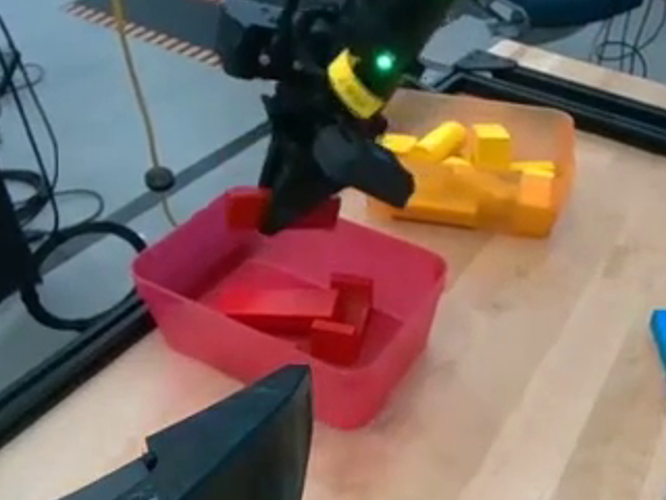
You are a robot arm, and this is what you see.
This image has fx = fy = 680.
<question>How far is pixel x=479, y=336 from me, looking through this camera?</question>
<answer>492 millimetres.</answer>
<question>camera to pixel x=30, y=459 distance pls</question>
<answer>426 millimetres.</answer>
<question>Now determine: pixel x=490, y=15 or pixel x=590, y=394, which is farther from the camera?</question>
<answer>Pixel x=490, y=15.</answer>
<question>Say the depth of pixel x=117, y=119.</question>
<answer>2367 millimetres.</answer>
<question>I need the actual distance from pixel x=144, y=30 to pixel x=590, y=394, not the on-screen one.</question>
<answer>2824 millimetres.</answer>
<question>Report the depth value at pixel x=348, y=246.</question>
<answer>503 millimetres.</answer>
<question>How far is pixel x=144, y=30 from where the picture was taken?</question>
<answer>2925 millimetres.</answer>
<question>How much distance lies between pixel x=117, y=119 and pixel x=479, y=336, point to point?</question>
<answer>2097 millimetres.</answer>
